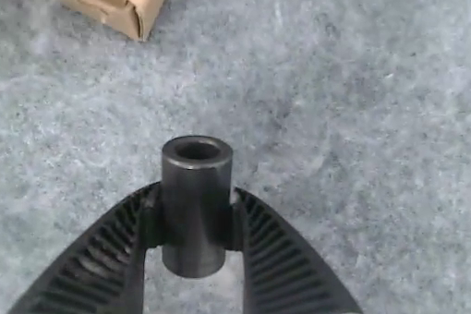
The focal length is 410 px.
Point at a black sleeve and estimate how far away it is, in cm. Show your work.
Location: (195, 199)
Edge pixels: (197, 135), (197, 277)
Size in pixels = 277 - 135 = 142 px
Physical size: about 4.1 cm
Distance from the camera = focal length * physical size / size in pixels = 410 * 4.1 / 142 = 11.8 cm
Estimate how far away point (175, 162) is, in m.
0.110
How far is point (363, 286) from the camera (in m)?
0.155
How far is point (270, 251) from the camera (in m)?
0.100
